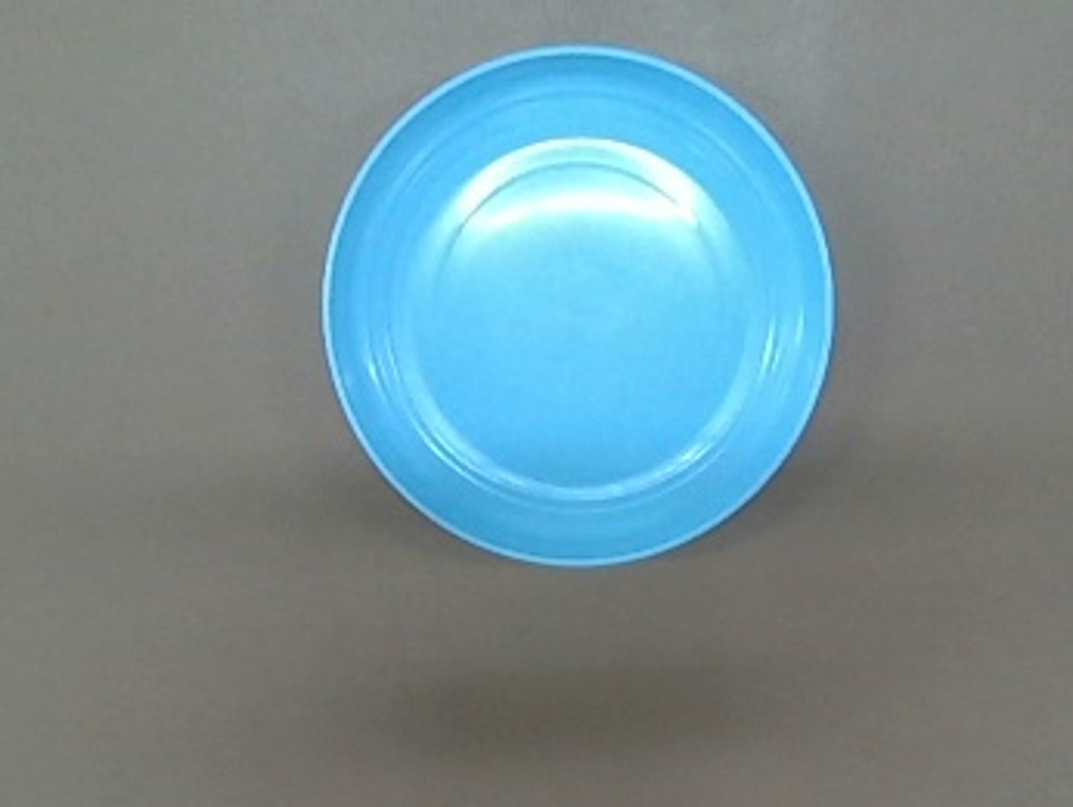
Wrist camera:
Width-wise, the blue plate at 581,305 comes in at 20 centimeters.
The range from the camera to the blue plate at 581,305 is 48 centimeters.
